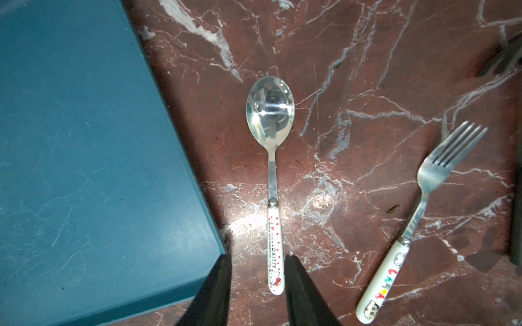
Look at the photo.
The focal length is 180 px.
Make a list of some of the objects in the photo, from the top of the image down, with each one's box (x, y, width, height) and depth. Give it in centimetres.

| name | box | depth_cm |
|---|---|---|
| blue tray | [0, 0, 225, 326] | 16.8 |
| metal spoon | [246, 76, 49, 219] | 12.4 |
| metal fork | [356, 121, 132, 203] | 14.9 |

